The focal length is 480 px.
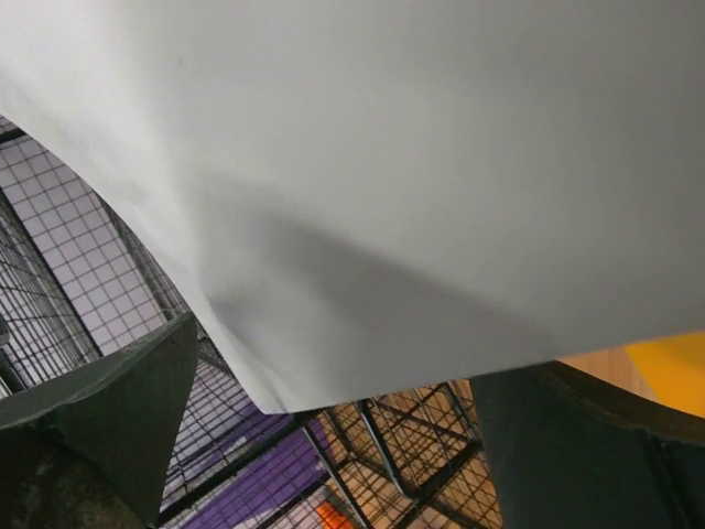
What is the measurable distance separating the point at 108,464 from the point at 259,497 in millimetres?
495

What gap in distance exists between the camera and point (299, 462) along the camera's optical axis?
537mm

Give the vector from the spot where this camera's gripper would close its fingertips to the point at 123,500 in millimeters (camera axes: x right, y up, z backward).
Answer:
(-40, -29, 55)

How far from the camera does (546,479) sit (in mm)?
94

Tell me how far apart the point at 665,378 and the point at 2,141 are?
18.19 inches

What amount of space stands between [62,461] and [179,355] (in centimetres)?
5.8

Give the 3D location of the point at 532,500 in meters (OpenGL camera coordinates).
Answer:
(0.038, -0.049, -0.100)

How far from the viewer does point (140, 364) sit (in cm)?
10.1

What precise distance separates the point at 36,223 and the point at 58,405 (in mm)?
396

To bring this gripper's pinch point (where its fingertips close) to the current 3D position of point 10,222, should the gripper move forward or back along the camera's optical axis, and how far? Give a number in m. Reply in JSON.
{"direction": "forward", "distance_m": 0.237}

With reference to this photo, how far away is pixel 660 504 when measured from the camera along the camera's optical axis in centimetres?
6.3

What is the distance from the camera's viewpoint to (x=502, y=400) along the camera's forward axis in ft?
0.382

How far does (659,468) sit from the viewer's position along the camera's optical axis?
2.48 inches

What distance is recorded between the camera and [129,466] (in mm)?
96

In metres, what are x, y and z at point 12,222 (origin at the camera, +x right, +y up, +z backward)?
(-0.286, 0.036, -0.387)

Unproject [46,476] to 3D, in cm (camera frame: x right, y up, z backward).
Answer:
(-4.5, -3.1, -6.7)

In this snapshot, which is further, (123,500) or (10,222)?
(10,222)

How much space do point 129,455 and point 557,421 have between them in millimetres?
86

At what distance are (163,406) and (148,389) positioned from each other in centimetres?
1.2

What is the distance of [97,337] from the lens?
445 mm

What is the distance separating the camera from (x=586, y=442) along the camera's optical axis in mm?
80

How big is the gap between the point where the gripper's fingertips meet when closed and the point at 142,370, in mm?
61
